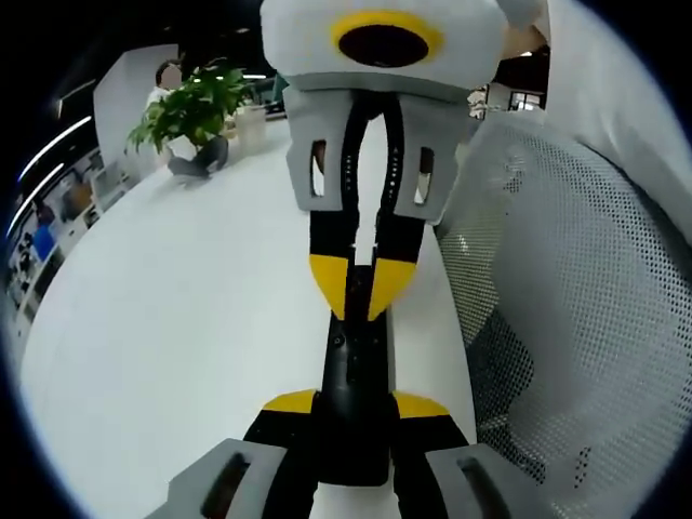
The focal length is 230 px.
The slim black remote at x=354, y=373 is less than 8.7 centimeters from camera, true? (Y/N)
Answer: N
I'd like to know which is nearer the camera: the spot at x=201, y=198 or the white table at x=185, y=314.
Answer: That would be the white table at x=185, y=314.
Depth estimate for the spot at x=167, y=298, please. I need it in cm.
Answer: 17.3 centimeters or so.
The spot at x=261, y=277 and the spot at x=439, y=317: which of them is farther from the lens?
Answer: the spot at x=261, y=277
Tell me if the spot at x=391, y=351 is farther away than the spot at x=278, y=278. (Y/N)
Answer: N
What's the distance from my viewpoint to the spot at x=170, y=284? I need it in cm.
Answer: It's roughly 18.7 centimeters from the lens.
